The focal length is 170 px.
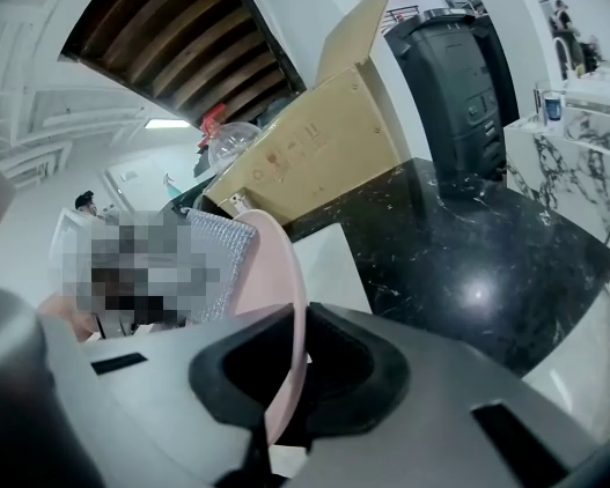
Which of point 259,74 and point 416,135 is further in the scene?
point 259,74

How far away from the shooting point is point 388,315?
0.18 m

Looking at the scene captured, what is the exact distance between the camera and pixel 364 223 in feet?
1.11

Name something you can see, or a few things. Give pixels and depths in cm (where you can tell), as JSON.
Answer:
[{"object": "scrubber", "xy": [215, 265], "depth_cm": 19.0}, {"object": "plate", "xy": [271, 264]}]

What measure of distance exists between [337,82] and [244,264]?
1.356ft

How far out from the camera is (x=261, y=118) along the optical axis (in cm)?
120.9

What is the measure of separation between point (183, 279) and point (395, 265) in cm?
26.3

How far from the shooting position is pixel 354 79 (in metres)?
0.28

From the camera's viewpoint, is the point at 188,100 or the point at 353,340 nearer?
the point at 353,340

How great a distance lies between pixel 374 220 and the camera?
1.074 feet

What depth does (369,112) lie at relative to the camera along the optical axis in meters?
0.34

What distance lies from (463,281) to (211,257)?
0.28 m

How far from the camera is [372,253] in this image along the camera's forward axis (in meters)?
0.27

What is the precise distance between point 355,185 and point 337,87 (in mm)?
264

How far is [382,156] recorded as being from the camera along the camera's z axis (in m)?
0.42

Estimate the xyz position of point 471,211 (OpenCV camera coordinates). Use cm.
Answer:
(25.3, -4.2, 20.1)

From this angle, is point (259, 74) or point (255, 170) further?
point (259, 74)

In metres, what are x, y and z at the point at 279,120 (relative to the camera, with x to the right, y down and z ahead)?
(-0.061, -0.285, 0.344)
